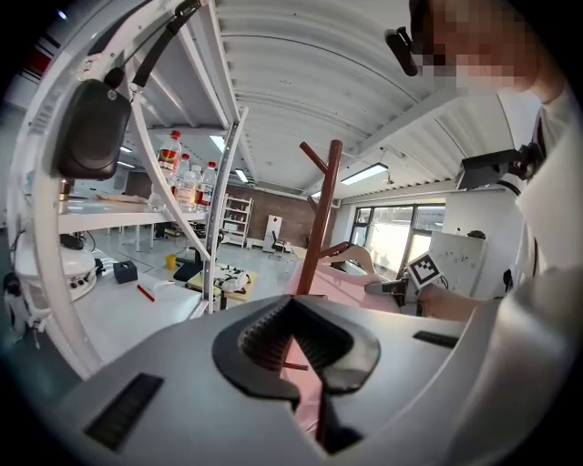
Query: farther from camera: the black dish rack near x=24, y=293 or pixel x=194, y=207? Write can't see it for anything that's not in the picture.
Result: can't see it
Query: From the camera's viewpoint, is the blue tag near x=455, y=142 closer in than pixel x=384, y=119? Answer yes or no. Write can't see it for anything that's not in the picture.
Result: can't see it
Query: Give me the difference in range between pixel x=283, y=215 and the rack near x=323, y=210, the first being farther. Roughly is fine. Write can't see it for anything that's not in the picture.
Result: 5.2 meters
